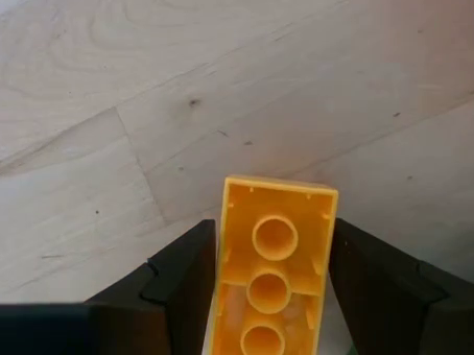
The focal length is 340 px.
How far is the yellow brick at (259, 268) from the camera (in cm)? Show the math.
Physical size ≈ 2.9 cm
Opposite edges: (218, 264), (325, 275)
Size in pixels = sqrt((325 - 218)^2 + (275 - 264)^2) = 108 px
Distance = focal length * physical size / size in pixels = 340 * 2.9 / 108 = 9.1 cm
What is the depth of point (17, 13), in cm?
11.7
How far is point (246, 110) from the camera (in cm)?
11.3
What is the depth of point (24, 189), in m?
0.122
